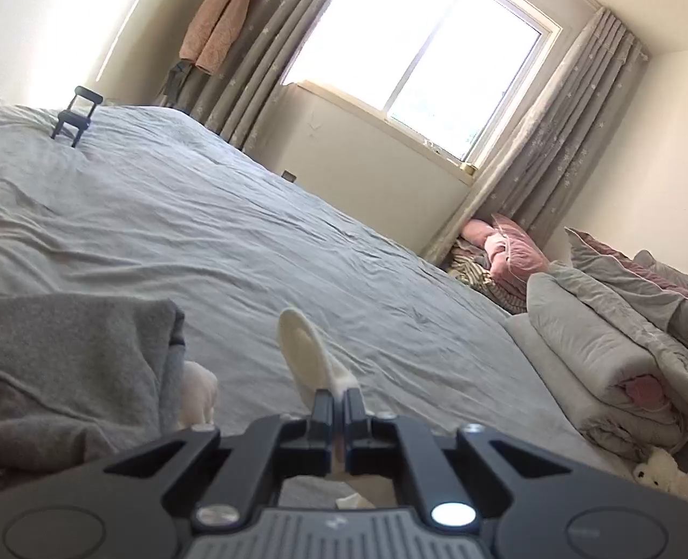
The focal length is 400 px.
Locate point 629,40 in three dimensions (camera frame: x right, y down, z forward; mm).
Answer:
(2023, -1730, 1940)

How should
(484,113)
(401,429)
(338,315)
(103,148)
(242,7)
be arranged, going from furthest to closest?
1. (484,113)
2. (242,7)
3. (103,148)
4. (338,315)
5. (401,429)

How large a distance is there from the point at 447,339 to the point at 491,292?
1.216m

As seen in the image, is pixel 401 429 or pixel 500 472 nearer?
pixel 500 472

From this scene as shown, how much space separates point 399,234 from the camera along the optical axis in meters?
2.568

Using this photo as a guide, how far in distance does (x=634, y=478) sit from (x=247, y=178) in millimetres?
1336

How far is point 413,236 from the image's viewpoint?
2.570 metres

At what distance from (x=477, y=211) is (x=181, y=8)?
7.143 ft

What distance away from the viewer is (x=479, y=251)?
7.098 ft

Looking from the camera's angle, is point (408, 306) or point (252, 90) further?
point (252, 90)

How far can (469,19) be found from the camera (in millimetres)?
2231

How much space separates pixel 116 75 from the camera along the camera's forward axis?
172.5 cm

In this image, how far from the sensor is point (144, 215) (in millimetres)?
549

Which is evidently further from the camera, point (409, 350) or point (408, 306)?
point (408, 306)

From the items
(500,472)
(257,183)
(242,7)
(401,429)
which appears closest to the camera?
(500,472)

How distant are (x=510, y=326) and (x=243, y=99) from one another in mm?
1917

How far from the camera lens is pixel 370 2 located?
2.152 meters

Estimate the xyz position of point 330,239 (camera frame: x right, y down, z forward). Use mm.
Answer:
(-34, -102, 1035)

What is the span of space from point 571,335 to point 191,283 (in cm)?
96.3

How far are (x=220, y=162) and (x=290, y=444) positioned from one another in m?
1.219

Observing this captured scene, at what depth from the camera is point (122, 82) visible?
71.14 inches

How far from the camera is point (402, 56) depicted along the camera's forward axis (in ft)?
7.616

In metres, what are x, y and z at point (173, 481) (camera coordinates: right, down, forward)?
(-0.032, 0.037, 0.064)
